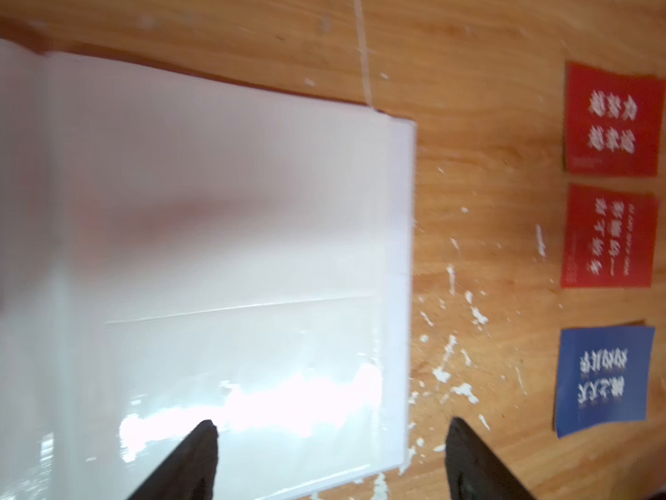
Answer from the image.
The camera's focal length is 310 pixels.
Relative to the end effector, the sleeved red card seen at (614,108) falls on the right.
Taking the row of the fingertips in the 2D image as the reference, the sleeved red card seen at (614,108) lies above it.
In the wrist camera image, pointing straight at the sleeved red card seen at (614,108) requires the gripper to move up.
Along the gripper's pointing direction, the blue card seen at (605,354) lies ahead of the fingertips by 19.0 cm.
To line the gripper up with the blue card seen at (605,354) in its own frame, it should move 29.8 cm right and 14.2 cm down.
